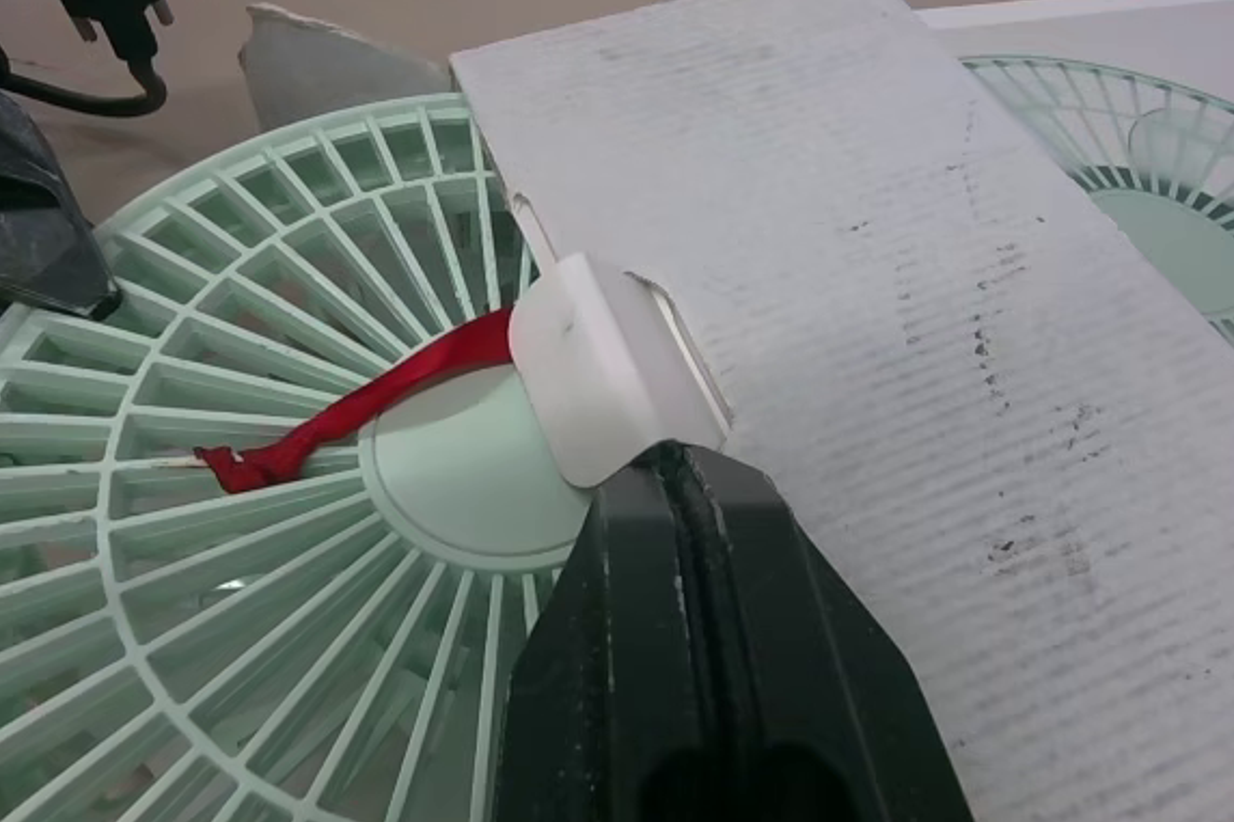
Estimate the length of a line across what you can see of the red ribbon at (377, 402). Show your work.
Actual size ≈ 4.2 cm
Opposite edges: (215, 477), (507, 342)
Size in pixels = √((507 - 215)² + (477 - 342)²) = 322 px
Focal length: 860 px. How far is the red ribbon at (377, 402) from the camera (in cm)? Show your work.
Depth = focal length · actual size / size in pixels = 860 · 4.2 / 322 = 11.2 cm
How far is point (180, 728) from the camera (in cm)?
8.9
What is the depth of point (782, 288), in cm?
11.8
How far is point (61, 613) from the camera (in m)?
0.100
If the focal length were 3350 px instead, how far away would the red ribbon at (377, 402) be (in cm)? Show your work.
Depth = focal length · actual size / size in pixels = 3350 · 4.2 / 322 = 43.7 cm
